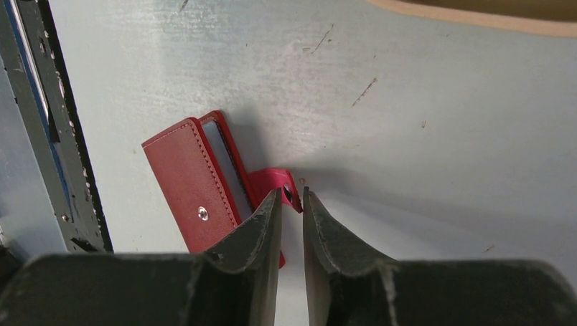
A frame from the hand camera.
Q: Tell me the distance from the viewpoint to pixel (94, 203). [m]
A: Around 0.336 m.
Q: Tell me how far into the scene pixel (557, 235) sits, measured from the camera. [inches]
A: Around 4.1 in.
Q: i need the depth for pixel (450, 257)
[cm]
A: Around 12.9 cm.
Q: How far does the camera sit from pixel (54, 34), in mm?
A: Around 265 mm.
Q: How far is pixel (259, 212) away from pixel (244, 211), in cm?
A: Around 6.6 cm.
